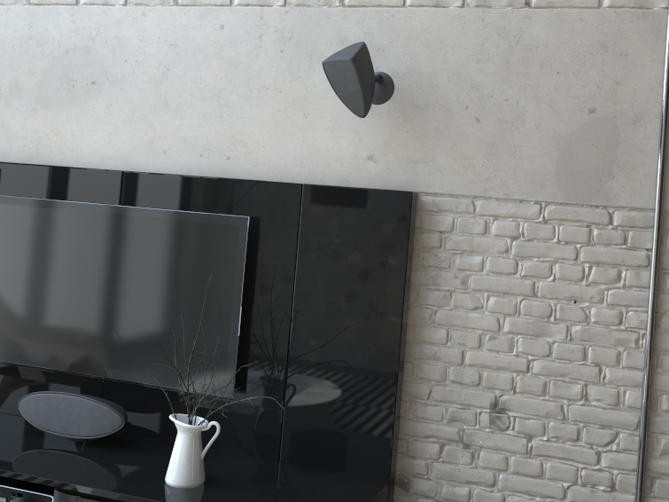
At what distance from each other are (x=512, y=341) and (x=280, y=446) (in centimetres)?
107

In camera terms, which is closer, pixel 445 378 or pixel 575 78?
pixel 575 78

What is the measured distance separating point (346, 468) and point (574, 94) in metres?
1.78

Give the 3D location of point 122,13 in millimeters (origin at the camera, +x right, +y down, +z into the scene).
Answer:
(-1005, -1125, 3705)

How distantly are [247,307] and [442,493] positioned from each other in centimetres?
111

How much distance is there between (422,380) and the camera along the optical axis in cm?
328

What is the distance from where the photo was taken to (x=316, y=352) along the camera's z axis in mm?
3327

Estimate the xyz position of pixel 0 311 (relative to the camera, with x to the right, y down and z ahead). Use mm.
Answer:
(-1539, 274, 3758)

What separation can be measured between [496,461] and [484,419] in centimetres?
17

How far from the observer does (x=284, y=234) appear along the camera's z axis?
336cm

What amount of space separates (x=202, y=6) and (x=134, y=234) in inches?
42.8

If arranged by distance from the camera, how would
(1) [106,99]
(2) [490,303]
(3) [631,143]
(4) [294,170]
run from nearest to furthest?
(3) [631,143], (2) [490,303], (4) [294,170], (1) [106,99]

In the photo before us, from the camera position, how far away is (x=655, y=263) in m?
2.94

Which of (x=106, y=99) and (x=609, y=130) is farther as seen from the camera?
(x=106, y=99)

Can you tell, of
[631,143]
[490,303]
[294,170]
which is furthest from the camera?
[294,170]

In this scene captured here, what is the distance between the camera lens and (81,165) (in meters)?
3.79

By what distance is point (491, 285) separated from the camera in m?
3.17

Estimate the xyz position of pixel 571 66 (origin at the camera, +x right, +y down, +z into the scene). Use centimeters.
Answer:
(95, -74, 304)

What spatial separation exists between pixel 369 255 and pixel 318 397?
0.63m

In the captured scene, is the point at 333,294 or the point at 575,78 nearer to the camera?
the point at 575,78

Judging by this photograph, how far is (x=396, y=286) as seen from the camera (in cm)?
321

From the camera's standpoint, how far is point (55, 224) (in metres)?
3.66

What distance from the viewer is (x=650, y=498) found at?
3006 millimetres
